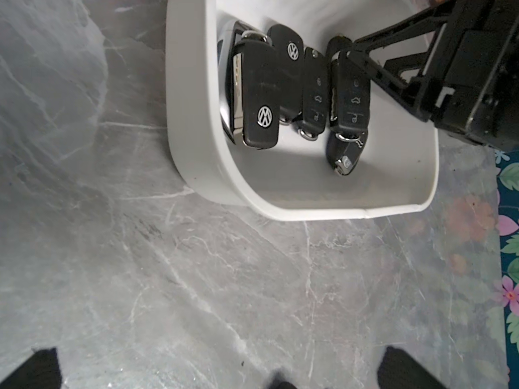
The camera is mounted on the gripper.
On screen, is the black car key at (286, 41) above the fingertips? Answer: Yes.
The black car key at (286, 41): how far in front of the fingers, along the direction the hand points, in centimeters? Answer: 20.0 cm.
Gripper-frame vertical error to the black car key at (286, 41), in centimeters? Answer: 6.1 cm up.
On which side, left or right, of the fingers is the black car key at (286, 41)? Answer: Right.
